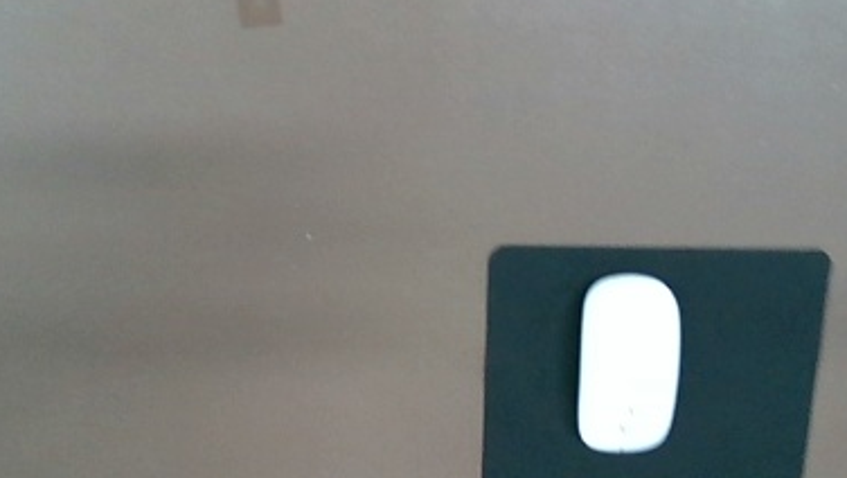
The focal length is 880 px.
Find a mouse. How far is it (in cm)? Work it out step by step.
Position in the image: (629, 366)
Opposite edges: (624, 451), (635, 273)
Apparent size = √((635 − 624)² + (451 − 273)²) = 178 px
Physical size ≈ 11.4 cm
Depth = focal length × physical size / apparent size = 880 × 11.4 / 178 = 56.4 cm
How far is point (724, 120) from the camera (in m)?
0.503
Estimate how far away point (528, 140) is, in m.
0.505
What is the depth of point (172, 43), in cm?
49.0
